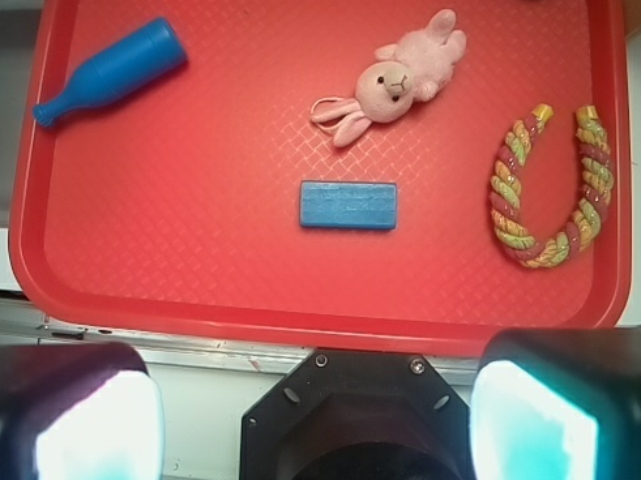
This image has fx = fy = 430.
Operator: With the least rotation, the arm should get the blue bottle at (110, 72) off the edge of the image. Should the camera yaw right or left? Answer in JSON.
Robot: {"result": "right"}
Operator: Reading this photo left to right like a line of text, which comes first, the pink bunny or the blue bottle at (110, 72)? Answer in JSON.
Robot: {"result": "the blue bottle"}
